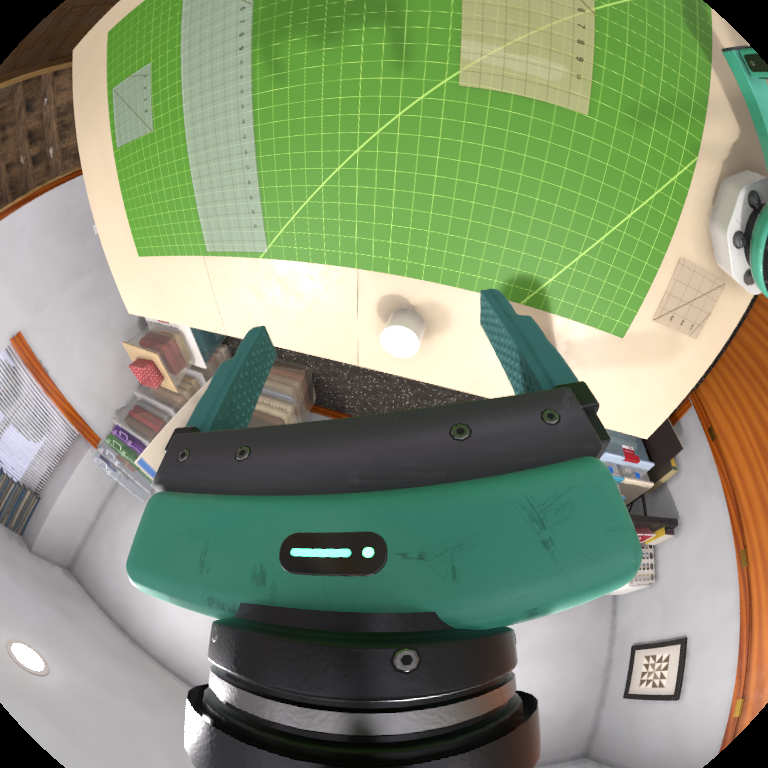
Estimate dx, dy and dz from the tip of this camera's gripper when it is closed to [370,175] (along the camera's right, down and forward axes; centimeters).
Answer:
(-1.1, -23.6, 17.2)

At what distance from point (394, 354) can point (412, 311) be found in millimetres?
72

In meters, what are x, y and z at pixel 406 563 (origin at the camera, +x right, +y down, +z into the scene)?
(0.004, 0.028, 0.041)

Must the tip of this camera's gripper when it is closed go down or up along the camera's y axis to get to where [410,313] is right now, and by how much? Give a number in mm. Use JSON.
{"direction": "up", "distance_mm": 76}

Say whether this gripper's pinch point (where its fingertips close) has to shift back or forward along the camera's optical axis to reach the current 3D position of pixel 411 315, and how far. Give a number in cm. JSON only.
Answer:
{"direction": "forward", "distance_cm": 29.6}

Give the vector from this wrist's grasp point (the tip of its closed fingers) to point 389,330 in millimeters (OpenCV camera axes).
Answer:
(14, -47, 285)

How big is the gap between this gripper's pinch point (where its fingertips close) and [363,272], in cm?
31.5

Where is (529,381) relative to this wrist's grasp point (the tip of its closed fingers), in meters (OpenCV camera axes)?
(0.054, 0.031, -0.058)

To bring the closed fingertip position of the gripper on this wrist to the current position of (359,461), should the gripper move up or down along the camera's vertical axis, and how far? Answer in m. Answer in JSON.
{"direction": "down", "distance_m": 0.047}

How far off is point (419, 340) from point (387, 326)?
0.051 metres

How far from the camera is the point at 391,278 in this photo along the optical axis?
427 mm

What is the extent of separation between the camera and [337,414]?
2.320 metres

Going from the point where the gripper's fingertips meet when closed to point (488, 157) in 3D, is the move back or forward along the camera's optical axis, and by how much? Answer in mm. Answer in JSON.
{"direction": "forward", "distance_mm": 117}

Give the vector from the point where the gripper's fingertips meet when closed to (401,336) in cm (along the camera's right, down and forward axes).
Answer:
(3.2, -3.8, 28.6)

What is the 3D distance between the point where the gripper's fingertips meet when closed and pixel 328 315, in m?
0.382

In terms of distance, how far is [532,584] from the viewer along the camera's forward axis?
1.36 inches

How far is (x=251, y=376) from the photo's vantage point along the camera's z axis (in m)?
0.128

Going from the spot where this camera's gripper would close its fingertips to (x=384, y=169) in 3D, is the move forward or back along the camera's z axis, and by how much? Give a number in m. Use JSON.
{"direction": "forward", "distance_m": 0.163}

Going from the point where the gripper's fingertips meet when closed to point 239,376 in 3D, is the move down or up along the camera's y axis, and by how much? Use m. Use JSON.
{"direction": "down", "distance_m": 0.028}

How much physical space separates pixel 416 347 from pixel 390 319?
0.193ft
